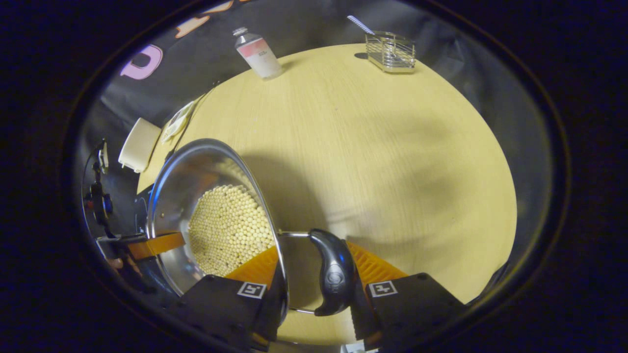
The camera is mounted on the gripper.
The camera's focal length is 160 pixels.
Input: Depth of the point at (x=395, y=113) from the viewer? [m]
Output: 0.183 m
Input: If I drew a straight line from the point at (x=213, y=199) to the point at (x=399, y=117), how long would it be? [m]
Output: 0.304 m
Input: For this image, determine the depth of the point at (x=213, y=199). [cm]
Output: 20.6 cm
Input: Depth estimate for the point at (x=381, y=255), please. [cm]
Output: 13.7 cm
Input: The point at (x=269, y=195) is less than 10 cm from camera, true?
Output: No
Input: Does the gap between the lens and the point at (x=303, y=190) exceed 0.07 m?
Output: Yes
